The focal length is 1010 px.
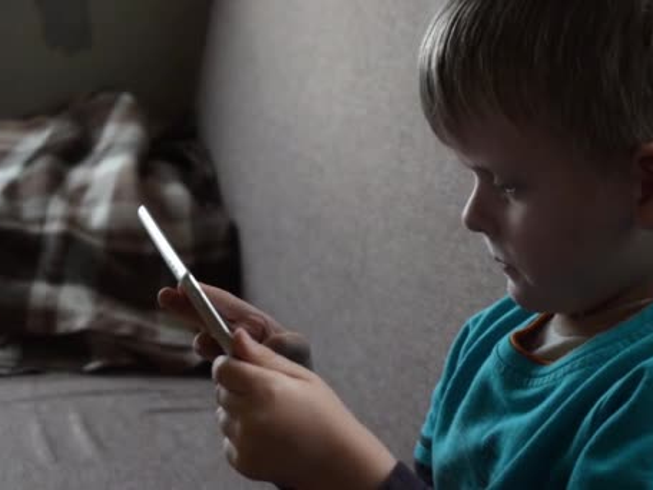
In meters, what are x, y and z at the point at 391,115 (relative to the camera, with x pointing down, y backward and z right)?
(-0.14, -1.12, 0.07)

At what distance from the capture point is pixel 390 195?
3.71ft

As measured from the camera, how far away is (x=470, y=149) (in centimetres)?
61

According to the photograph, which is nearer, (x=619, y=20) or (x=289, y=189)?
(x=619, y=20)

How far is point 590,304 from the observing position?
611 millimetres

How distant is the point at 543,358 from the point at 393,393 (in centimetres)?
49

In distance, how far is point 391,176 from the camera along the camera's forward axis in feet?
3.70

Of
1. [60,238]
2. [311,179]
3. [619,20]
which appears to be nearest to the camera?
[619,20]

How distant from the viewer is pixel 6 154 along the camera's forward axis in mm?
2002

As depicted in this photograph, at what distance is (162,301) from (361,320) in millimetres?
487

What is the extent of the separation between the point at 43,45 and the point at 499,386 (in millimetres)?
1854

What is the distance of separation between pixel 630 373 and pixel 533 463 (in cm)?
9

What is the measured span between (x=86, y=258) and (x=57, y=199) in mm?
147

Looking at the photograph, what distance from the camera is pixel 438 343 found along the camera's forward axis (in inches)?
40.0

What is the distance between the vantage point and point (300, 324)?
4.72ft

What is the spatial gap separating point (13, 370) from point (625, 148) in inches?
49.9

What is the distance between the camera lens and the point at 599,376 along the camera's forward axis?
1.83 feet

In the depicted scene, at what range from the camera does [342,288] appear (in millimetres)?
1276

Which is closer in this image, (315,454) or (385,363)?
(315,454)

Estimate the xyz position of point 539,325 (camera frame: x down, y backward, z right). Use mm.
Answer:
(56, -696, 147)

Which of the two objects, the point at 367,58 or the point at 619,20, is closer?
the point at 619,20

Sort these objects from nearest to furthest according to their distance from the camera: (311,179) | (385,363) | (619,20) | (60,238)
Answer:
(619,20)
(385,363)
(311,179)
(60,238)

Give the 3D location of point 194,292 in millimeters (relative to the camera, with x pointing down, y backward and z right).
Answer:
(30, -626, -82)
